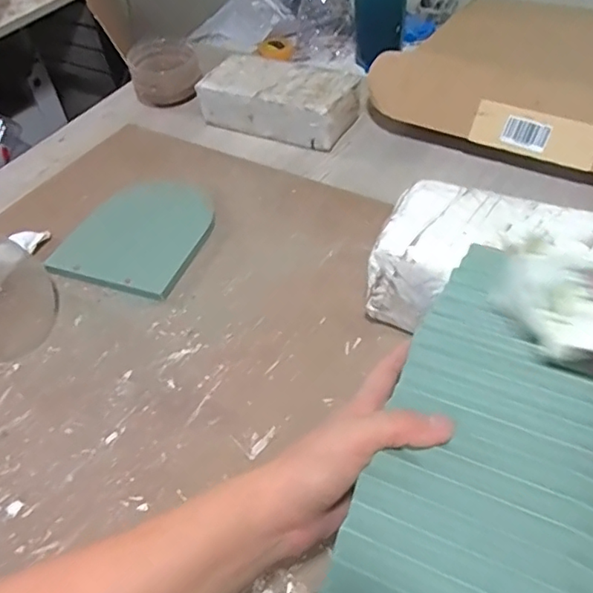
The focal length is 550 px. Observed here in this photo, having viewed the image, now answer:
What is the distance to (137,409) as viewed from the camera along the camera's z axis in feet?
1.573

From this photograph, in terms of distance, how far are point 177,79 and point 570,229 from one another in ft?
1.923

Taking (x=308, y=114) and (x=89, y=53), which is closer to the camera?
(x=308, y=114)

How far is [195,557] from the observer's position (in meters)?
0.278

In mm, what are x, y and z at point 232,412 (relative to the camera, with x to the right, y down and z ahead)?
(-54, 99, 472)

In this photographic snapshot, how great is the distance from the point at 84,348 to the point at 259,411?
0.621 ft

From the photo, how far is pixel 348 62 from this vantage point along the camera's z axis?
90.9 centimetres

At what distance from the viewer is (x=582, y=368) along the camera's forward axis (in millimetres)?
328

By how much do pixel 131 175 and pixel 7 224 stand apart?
0.520 feet

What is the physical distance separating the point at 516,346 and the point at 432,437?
0.090 meters

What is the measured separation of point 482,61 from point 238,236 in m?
0.365

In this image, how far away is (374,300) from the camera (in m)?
0.487

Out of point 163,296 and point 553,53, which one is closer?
point 163,296

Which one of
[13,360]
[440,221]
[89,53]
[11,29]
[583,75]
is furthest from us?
[89,53]

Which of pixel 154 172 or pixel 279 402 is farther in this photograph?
pixel 154 172

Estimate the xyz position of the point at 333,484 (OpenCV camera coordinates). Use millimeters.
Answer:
(19, 100, 293)

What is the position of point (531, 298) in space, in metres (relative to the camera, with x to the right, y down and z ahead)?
(0.141, 0.001, 0.333)

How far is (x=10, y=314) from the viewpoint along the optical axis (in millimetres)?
569

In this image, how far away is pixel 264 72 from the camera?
29.25 inches

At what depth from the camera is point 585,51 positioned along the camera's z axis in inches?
25.40

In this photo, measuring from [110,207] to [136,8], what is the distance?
1011 mm

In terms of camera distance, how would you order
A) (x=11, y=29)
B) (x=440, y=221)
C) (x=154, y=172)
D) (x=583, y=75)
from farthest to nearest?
(x=11, y=29), (x=154, y=172), (x=583, y=75), (x=440, y=221)

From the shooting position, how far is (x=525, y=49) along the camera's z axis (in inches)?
26.08
